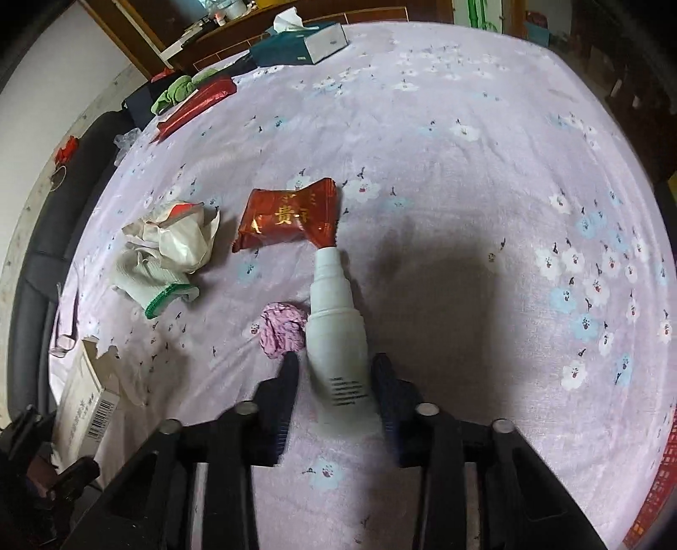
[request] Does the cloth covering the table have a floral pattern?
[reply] Yes, it does.
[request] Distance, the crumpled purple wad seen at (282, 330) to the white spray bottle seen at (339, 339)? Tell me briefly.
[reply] Roughly 40 mm.
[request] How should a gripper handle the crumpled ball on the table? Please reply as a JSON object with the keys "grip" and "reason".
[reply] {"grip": "Close the jaws gently around its sides and lift slowly.", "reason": "It looks light and easily crushed, so a firm squeeze could flatten it."}
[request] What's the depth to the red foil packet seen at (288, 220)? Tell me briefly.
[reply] Around 143 mm.
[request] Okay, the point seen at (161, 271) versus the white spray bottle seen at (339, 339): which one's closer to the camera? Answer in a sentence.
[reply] It looks like the white spray bottle is nearer.
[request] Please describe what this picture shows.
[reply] A black gripper is positioned around a white bottle on a table covered with a pale flowered cloth, with a shiny red packet, a crumpled pinkish-purple wad, a box and other items nearby.
